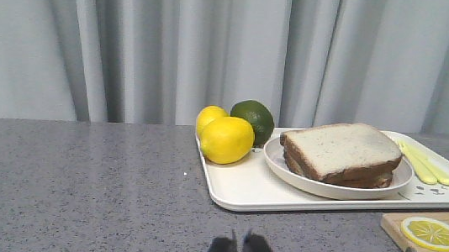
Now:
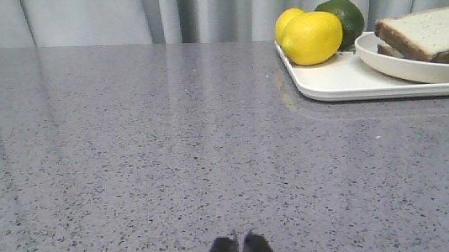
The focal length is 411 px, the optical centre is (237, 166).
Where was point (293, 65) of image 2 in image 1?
[209, 165]
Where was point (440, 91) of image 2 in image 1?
[328, 207]
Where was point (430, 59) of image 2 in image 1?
[321, 179]
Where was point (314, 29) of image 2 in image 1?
[229, 136]
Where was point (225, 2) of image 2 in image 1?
[152, 88]
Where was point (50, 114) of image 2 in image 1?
out of view
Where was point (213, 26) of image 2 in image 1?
[139, 109]
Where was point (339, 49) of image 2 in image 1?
[252, 146]
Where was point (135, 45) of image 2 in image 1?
[59, 121]
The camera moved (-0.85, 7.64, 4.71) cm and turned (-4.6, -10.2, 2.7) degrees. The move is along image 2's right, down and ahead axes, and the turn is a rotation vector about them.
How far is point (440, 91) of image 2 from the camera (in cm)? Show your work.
In image 1: (328, 207)
Lens distortion: small
Corrected for the turn = (328, 207) rotated by (4.6, 10.2, -2.7) degrees = (409, 169)
Disparity in y = 169 - 91 = 78 px
Pixels from centre = 169 - 166 = 3 px
Depth = (focal length * move down - pixels from centre * move ahead) / disparity = (411 * 7.64 - 3 * 4.71) / 78 = (3140.04 - 14.13) / 78 = 3125.91 / 78 = 40.1 cm
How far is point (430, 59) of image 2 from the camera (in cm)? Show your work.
In image 1: (321, 179)
Lens distortion: small
Corrected for the turn = (321, 179) rotated by (4.6, 10.2, -2.7) degrees = (401, 140)
Disparity in y = 140 - 59 = 81 px
Pixels from centre = 140 - 166 = -26 px
Depth = (focal length * move down - pixels from centre * move ahead) / disparity = (411 * 7.64 - (-26) * 4.71) / 81 = (3140.04 - (-122.46)) / 81 = 3262.5 / 81 = 40.3 cm
